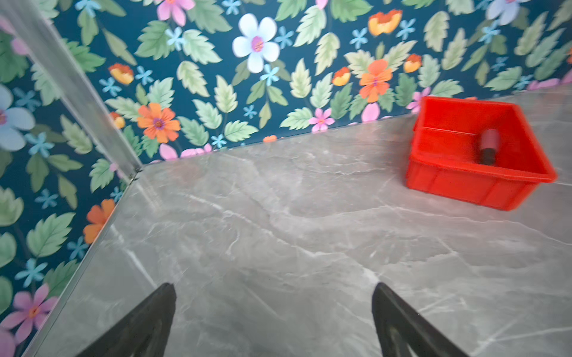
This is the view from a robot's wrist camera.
Distance of the bright-red shallow plastic bin at <445, 171> from the gripper fingertips?
[A] 56.7 inches
[B] 19.2 inches
[C] 11.1 inches
[D] 32.9 inches

C

